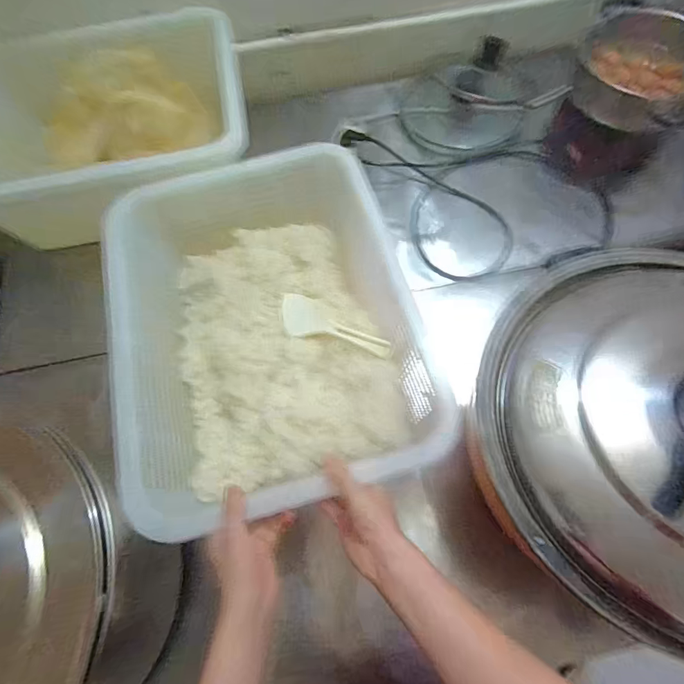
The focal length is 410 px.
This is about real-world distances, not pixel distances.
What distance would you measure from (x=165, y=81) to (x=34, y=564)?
85.3cm

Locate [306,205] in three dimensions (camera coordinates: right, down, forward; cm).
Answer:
(-6.6, -25.0, 75.2)

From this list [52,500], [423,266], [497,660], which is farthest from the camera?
[423,266]

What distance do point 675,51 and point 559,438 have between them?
769 millimetres

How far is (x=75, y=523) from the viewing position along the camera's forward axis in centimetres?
38.6

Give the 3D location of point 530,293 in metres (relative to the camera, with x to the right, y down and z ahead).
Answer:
(0.230, -0.059, 0.499)

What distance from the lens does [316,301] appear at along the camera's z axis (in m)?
0.706

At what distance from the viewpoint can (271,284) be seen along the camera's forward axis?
723 millimetres

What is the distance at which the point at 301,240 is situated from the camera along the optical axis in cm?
75.9

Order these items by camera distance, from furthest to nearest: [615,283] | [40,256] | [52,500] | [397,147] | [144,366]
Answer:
[40,256] → [397,147] → [144,366] → [615,283] → [52,500]

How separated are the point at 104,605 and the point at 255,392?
0.307m

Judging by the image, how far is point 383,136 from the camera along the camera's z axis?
3.087ft

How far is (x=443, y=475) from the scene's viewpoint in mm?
668

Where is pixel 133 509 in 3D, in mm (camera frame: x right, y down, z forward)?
(-243, 194, 475)

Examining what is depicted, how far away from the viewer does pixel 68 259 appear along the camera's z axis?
1075 millimetres

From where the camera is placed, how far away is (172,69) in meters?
0.813

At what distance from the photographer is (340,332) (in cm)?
64.1

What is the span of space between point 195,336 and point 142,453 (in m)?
0.230

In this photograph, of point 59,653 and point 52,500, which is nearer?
point 59,653

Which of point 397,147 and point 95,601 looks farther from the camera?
point 397,147

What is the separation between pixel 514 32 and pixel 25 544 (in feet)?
3.784

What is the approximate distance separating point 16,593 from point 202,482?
0.229 metres

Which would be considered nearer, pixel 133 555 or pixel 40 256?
pixel 133 555
